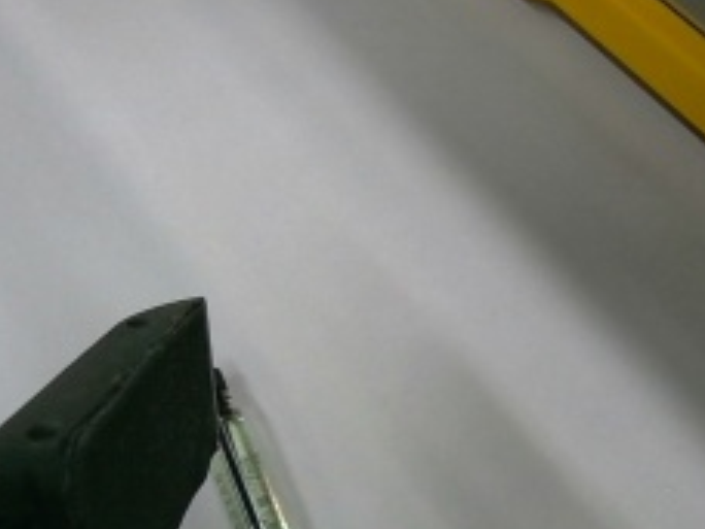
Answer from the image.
How far does pixel (20, 29) sit from pixel (75, 177)?
(A) 0.112 meters
(B) 0.225 meters
(C) 0.453 meters
(D) 0.056 meters

(D)

For this image, determine the depth of pixel (20, 29).
(A) 0.434 meters
(B) 0.203 meters
(C) 0.095 meters
(D) 0.927 meters

(B)

how far away is pixel (511, 218) from the camera in this shot
(A) 0.051 meters
(B) 0.172 meters
(C) 0.094 meters
(D) 0.028 meters

(B)

How far is pixel (505, 419) from pixel (511, 218)?
(A) 0.053 meters
(B) 0.037 meters

(A)

How far is pixel (638, 511) from me, looking through this camera?
(A) 0.139 meters
(B) 0.065 meters

(A)

Of pixel (505, 419) and pixel (75, 177), which sits deeper in the scene?
(A) pixel (505, 419)
(B) pixel (75, 177)

(B)

How far back from the lens is pixel (459, 78)?
(A) 0.193 meters
(B) 0.114 meters
(C) 0.040 meters
(D) 0.067 meters

(A)

Can you tell how far pixel (635, 44) is from the camera?
(A) 0.260 meters
(B) 0.177 meters

(B)

